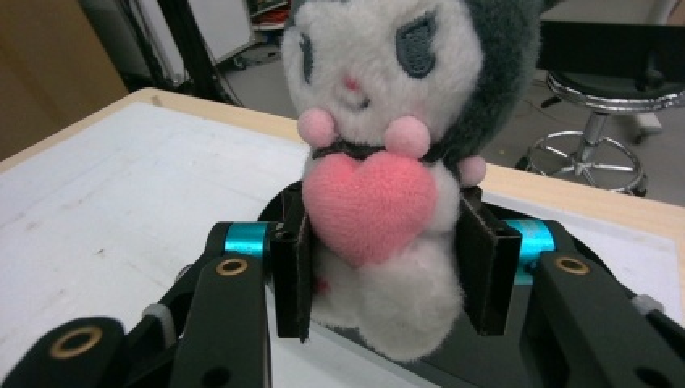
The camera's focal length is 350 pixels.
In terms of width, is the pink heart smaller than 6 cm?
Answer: yes
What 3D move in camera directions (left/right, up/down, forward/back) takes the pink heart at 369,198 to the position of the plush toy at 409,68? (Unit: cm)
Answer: 0.9 right, 2.8 up, 0.1 back
